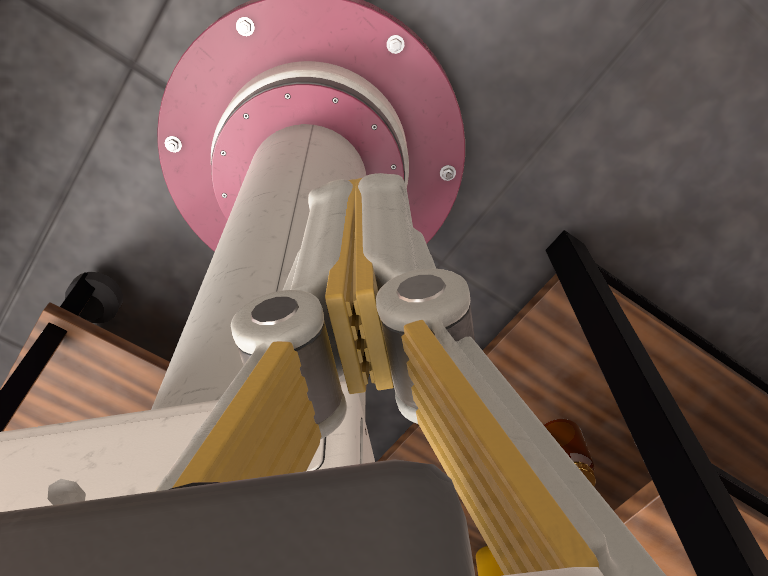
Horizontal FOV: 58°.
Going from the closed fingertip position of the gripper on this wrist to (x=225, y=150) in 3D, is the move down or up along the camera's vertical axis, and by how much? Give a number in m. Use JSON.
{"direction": "up", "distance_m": 0.184}

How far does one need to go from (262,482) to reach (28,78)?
1207 mm

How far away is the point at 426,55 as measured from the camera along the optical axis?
1.015m

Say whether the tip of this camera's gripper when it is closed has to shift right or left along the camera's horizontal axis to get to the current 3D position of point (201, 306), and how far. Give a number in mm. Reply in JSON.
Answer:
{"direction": "left", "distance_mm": 153}

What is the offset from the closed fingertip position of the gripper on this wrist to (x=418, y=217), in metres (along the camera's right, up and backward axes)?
(0.062, 0.106, -0.976)

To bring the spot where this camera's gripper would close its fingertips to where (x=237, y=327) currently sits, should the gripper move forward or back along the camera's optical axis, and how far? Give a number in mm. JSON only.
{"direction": "back", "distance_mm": 48}

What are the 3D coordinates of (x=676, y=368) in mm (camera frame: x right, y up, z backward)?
(545, -150, -1296)

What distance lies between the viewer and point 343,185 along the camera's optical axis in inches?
6.80

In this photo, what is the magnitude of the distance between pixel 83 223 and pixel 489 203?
2.282ft

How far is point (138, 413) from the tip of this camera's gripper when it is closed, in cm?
24.0

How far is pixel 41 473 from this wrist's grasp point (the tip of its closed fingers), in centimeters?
24.7

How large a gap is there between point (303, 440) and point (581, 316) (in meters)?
0.965

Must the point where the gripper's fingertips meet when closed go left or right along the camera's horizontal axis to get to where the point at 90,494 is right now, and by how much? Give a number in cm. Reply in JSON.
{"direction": "left", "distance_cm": 12.8}

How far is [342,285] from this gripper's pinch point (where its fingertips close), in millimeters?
41

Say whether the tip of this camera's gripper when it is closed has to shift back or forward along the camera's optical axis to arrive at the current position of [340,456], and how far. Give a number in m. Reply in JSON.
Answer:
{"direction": "forward", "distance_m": 0.139}

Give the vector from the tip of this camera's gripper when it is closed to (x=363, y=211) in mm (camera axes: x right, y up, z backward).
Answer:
(0, 7, 13)

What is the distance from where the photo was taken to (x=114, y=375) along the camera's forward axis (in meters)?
1.105

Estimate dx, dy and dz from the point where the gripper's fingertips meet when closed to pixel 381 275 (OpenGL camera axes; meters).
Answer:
(0.005, -0.008, 0.035)

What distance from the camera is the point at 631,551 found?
0.265 ft

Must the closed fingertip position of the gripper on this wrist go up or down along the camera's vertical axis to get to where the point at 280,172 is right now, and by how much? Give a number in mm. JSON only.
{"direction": "up", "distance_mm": 125}
